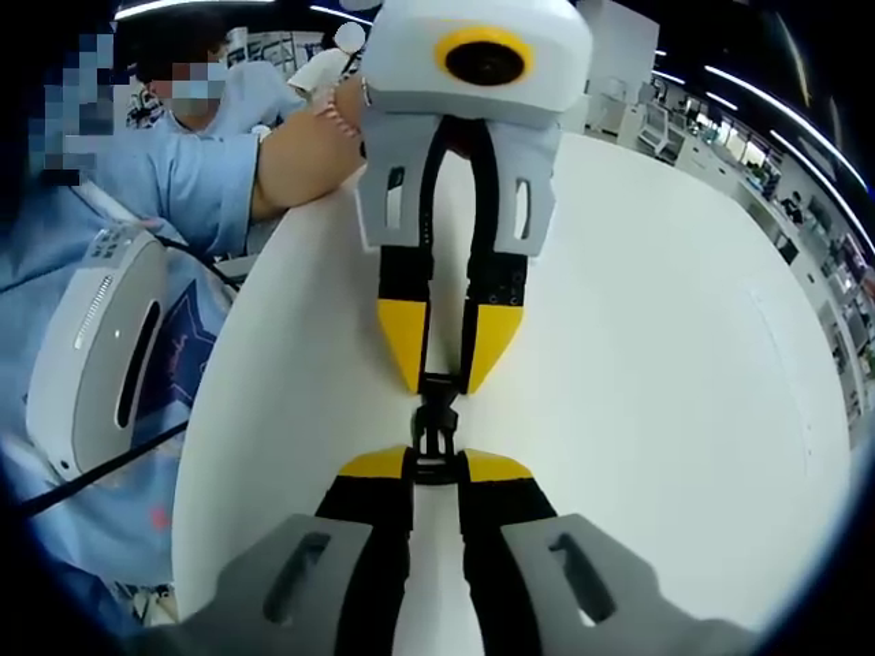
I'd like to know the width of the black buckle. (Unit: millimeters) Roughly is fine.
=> ~21 mm
